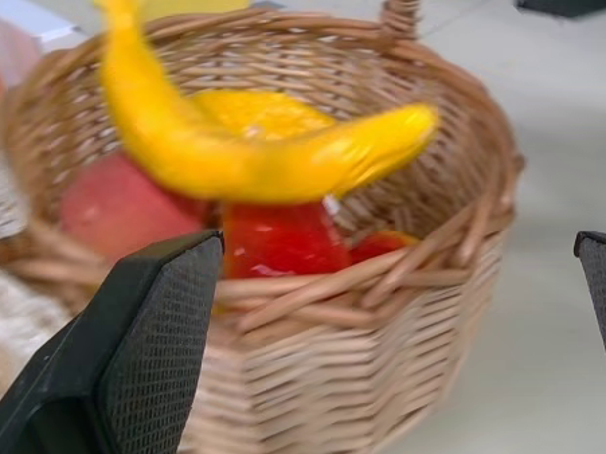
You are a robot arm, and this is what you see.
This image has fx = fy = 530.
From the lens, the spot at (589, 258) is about 9.6 centimetres away.
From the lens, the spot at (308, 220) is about 20.0 centimetres away.
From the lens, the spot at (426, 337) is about 16.2 centimetres away.
